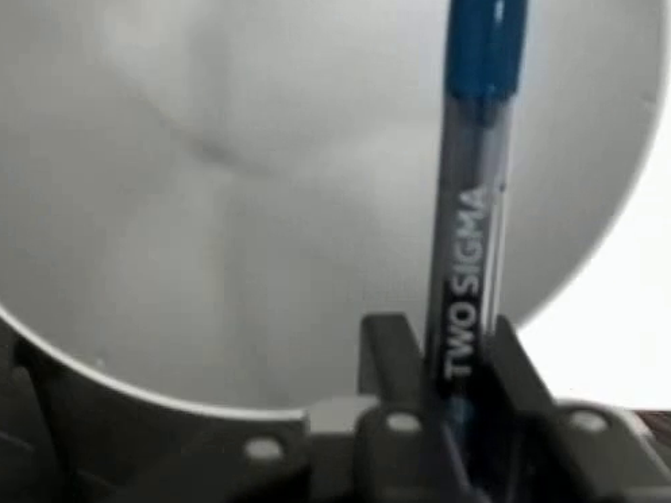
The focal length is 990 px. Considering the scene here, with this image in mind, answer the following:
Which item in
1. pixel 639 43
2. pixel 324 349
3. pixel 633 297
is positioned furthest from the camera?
pixel 633 297

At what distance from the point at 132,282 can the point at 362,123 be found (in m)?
0.08

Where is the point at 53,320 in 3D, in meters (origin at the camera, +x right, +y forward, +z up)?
(-0.068, 0.234, -0.017)

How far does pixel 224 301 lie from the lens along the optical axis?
0.872ft

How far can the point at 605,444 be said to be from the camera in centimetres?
12.5

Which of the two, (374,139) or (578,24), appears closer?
(578,24)

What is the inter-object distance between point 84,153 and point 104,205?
1.5 centimetres

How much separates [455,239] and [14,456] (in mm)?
1238

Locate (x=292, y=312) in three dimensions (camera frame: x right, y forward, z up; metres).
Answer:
(-0.012, 0.269, -0.017)

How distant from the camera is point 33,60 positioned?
0.24 m

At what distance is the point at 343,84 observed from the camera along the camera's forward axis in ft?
0.92

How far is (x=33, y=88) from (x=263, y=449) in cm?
15.7

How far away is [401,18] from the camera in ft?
0.89

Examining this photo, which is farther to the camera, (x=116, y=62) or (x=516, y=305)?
(x=116, y=62)

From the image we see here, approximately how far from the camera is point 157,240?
0.27 meters

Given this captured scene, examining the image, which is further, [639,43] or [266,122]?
[266,122]

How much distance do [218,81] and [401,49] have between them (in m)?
0.05

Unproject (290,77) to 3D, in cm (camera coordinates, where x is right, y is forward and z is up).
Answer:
(-1.3, 27.8, 4.9)

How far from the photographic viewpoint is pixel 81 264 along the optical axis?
24.7 centimetres

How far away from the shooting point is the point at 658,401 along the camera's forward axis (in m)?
0.34

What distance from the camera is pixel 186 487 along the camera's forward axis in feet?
0.36

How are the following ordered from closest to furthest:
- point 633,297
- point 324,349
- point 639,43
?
1. point 639,43
2. point 324,349
3. point 633,297

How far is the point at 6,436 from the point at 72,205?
1100 mm
